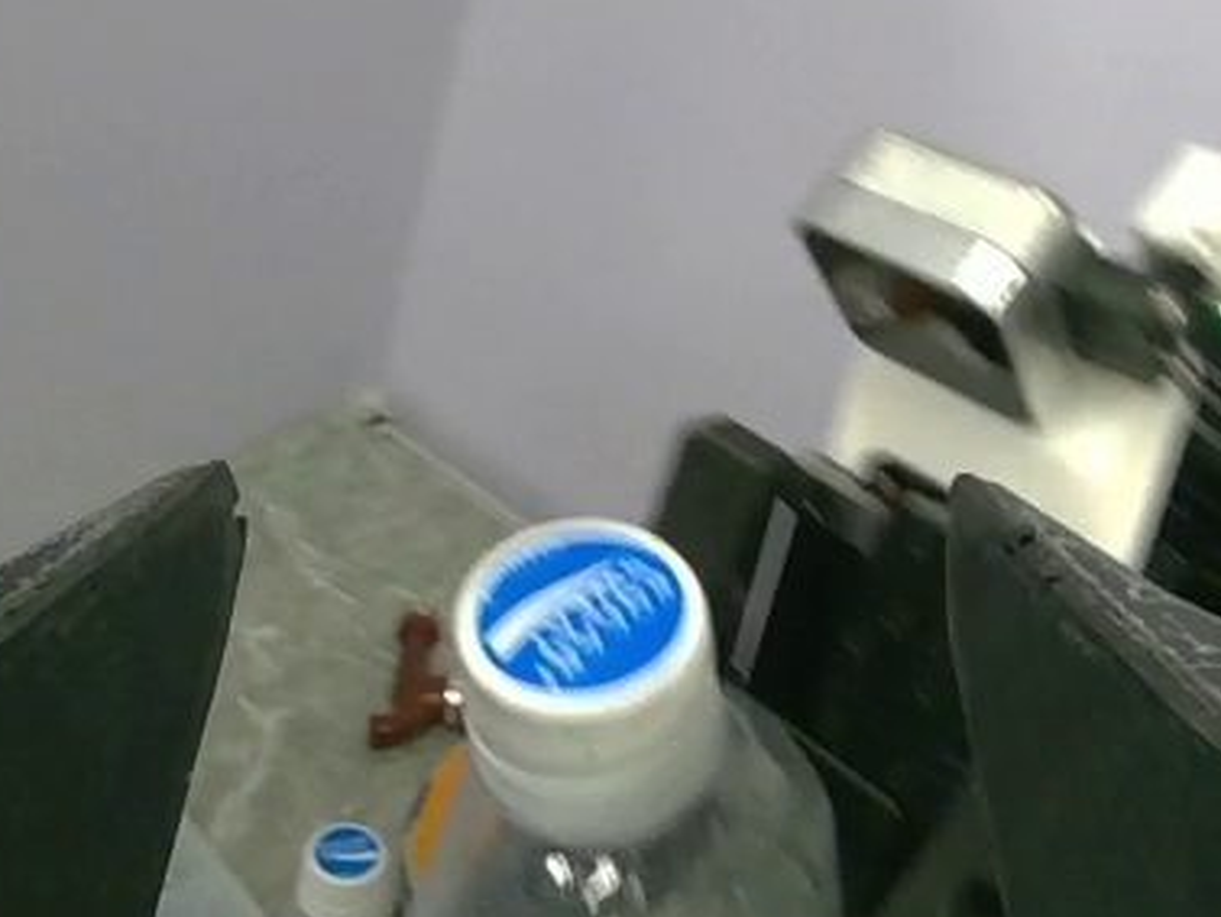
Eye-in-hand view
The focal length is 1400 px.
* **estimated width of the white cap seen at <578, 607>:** 2.8 cm.
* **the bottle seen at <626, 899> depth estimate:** 16.8 cm.
